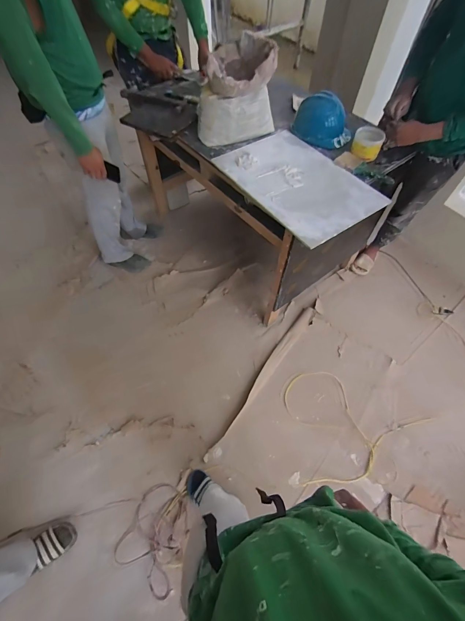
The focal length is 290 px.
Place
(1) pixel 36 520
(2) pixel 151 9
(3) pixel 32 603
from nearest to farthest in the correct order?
(3) pixel 32 603, (1) pixel 36 520, (2) pixel 151 9

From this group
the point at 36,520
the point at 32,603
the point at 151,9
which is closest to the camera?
the point at 32,603

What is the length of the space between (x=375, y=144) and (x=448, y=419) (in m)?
1.280

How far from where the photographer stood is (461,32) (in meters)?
0.959

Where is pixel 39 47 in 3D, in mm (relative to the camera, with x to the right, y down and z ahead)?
(-606, -825, 924)

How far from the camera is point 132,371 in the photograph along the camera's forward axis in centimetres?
154.0

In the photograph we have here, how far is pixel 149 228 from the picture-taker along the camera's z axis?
1.993 metres

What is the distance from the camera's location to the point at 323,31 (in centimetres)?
178.5

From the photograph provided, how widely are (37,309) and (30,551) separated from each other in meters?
1.166

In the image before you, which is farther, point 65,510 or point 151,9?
point 151,9

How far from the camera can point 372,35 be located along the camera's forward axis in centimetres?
157.3

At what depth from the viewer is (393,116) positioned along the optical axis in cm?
117.8

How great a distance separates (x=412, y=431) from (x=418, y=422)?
57 mm

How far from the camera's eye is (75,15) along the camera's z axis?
39.70 inches

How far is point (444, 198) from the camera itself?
1764 mm

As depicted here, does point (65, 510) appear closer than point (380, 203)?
No

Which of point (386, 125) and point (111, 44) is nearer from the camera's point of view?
point (386, 125)

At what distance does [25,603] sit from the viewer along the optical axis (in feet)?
3.384

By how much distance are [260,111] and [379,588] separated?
137.6cm

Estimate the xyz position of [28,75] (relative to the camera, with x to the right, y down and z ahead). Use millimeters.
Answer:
(-662, -760, 952)

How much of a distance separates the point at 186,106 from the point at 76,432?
1612 mm

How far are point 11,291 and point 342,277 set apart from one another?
6.767 ft

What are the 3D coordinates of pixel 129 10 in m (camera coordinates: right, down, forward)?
(-0.485, -1.417, 1.389)
